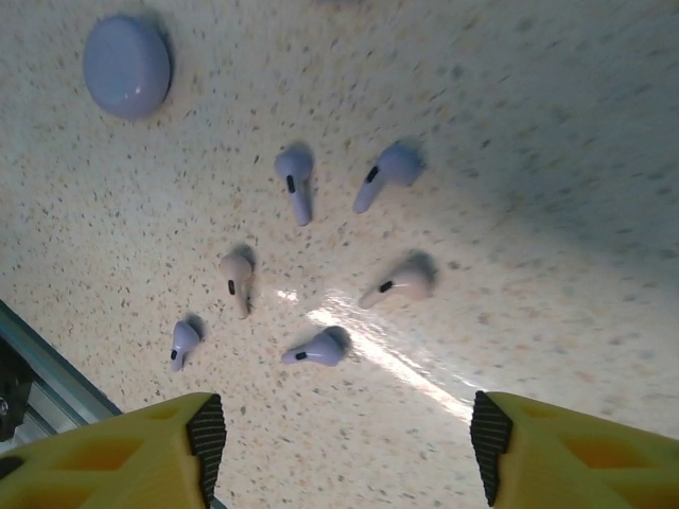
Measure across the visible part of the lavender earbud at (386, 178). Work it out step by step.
Physical size ≈ 3.4 cm
Edge pixels: (354, 211), (414, 151)
Apparent size = √((414 − 354)² + (211 − 151)²) = 85 px
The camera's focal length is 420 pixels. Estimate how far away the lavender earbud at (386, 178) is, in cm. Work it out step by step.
Depth = focal length × physical size ÷ apparent size = 420 × 3.4 ÷ 85 = 16.8 cm
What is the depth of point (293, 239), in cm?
19.6
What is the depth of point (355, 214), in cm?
18.2
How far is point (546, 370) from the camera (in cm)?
15.8
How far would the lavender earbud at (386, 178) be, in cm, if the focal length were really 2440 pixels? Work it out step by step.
Depth = focal length × physical size ÷ apparent size = 2440 × 3.4 ÷ 85 = 97.6 cm
